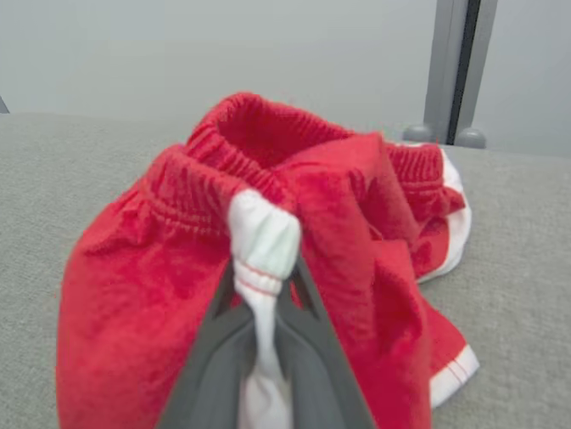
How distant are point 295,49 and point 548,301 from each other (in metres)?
0.518

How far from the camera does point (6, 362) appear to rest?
186mm

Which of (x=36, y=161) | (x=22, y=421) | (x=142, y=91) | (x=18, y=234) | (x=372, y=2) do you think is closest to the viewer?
(x=22, y=421)

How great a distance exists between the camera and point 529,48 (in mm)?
500

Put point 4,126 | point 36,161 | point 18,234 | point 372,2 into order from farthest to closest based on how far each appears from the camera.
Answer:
point 372,2 → point 4,126 → point 36,161 → point 18,234

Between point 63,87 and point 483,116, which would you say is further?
point 63,87

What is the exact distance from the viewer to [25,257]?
9.65 inches

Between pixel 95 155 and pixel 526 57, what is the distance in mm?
498

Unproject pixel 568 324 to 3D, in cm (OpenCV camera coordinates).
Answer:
(12.1, 4.7, 17.6)

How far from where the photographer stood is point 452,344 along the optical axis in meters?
0.162

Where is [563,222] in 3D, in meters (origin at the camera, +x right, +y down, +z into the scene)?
(0.156, 0.004, 0.234)

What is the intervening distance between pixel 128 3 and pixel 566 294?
729mm

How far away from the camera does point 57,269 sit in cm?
23.4

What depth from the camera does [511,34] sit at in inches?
19.66

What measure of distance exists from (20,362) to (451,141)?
0.595 meters

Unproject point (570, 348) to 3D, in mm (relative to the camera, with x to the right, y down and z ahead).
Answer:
(116, 54, 167)

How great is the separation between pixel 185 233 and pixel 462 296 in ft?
0.455

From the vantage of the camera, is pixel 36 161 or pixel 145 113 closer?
pixel 36 161

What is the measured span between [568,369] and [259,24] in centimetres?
58.2

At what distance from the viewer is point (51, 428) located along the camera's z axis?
0.158 meters

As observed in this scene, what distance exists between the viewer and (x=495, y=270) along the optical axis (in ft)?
0.672

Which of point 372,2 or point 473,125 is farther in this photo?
point 473,125

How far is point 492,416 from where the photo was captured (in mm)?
147
